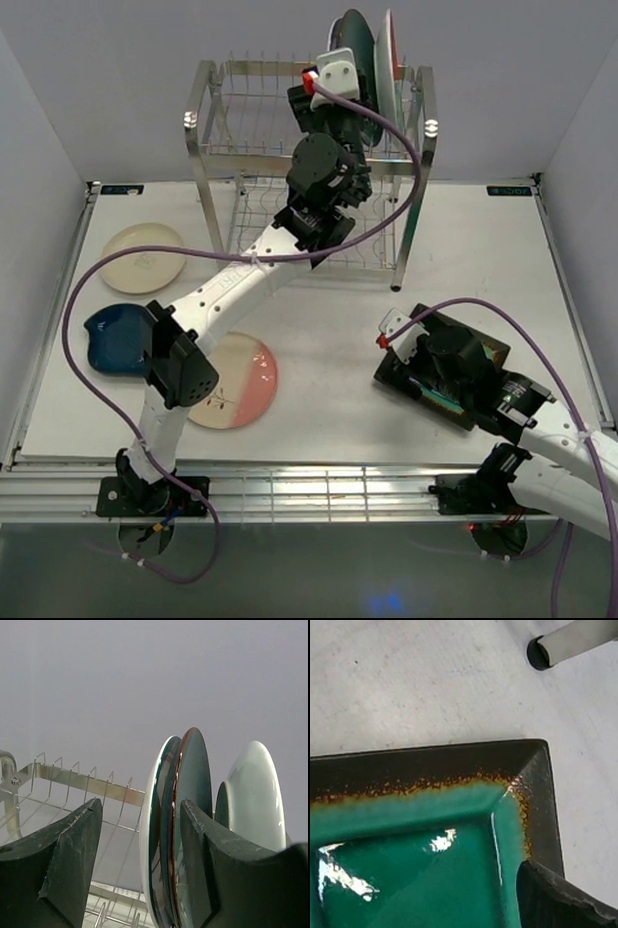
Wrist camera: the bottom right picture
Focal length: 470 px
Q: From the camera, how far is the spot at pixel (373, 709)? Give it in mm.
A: 274 mm
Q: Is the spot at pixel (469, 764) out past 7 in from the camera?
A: yep
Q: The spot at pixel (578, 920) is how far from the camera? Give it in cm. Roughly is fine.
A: 10 cm
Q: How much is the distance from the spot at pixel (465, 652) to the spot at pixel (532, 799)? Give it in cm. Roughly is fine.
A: 10 cm
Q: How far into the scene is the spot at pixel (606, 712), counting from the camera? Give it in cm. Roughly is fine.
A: 38 cm
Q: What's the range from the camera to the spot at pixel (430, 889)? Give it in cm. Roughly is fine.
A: 27 cm
